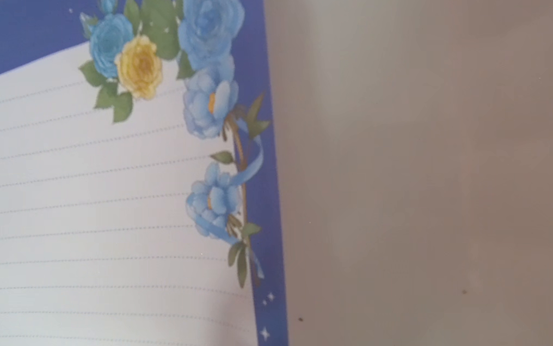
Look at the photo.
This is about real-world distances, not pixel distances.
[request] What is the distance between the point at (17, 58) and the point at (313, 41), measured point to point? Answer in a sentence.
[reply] I'd say 9.8cm.
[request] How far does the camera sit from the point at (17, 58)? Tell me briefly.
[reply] Close to 11.9cm.
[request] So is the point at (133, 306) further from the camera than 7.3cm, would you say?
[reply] yes
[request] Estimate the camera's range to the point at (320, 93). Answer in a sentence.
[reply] It's roughly 10.5cm from the lens.
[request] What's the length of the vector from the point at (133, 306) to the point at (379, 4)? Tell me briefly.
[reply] Estimated: 11.4cm.
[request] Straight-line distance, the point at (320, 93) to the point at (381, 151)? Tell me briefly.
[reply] Estimated: 2.2cm.
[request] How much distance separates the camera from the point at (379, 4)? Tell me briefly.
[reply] Roughly 10.0cm.
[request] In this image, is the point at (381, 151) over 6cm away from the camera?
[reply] yes
